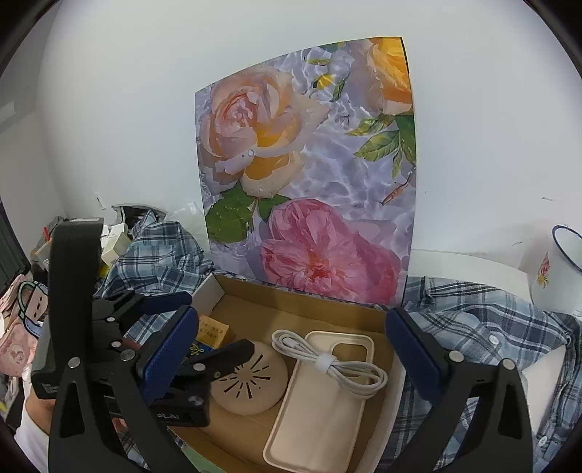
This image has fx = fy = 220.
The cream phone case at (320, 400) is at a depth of seventeen centimetres.
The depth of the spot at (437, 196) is twenty-five centimetres.
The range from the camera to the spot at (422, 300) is twenty-two centimetres.
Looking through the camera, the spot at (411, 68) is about seventeen centimetres away.
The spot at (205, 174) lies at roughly thirty-one centimetres from the camera.
